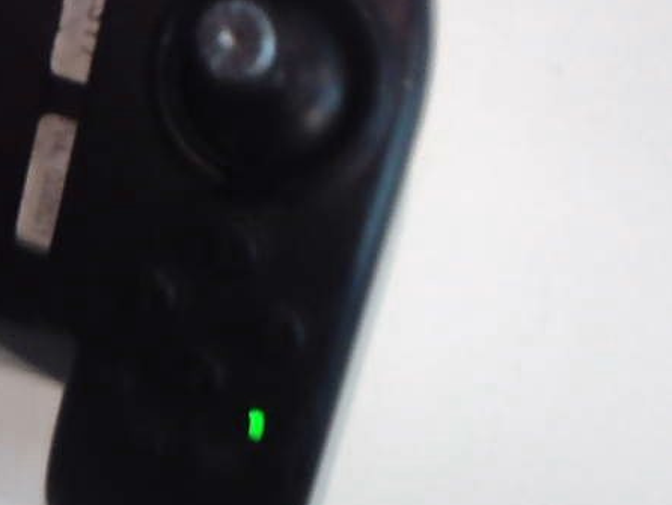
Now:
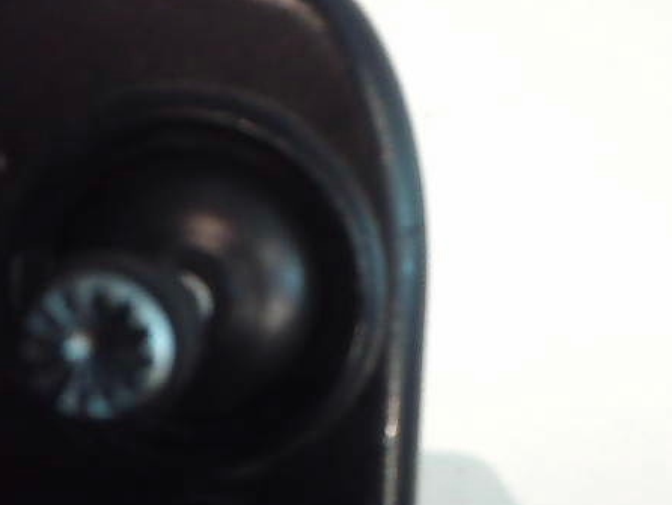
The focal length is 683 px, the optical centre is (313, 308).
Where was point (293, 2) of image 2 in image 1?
out of view
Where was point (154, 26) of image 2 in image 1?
out of view
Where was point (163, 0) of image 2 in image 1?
out of view
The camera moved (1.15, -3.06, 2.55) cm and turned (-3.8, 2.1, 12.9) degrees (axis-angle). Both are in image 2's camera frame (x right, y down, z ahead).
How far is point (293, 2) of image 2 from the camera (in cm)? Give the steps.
In image 1: out of view, so can't triangulate
Depth ≈ 5.7 cm
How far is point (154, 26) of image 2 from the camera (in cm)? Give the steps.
In image 1: out of view, so can't triangulate
Depth ≈ 5.7 cm
